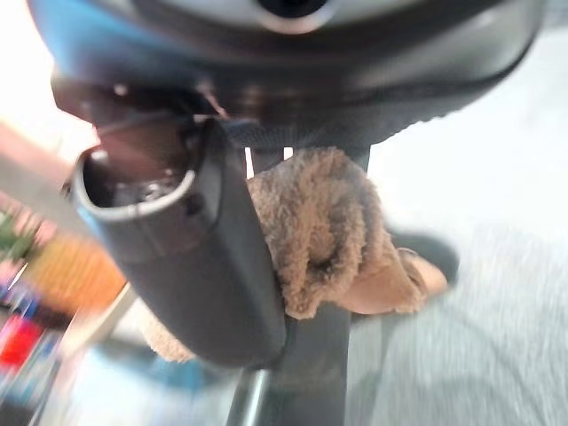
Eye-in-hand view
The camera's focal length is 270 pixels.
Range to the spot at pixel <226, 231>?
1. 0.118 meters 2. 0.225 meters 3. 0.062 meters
3.
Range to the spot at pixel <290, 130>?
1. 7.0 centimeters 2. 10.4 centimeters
1.
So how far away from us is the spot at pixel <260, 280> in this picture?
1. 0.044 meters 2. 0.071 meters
2.
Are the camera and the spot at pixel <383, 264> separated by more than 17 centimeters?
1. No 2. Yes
1.
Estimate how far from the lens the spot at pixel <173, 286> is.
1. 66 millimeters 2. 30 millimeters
1.
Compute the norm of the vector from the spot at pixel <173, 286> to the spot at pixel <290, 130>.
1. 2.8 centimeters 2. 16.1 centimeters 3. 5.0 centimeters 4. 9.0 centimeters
3.
